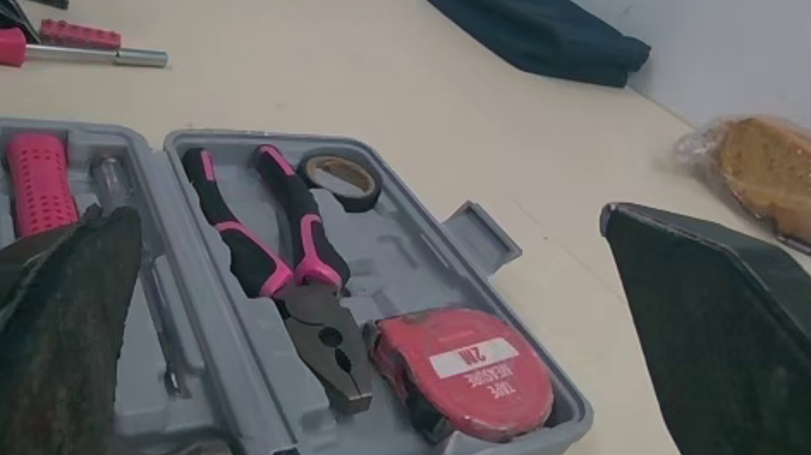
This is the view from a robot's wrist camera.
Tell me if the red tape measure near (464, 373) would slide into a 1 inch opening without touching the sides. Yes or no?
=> No
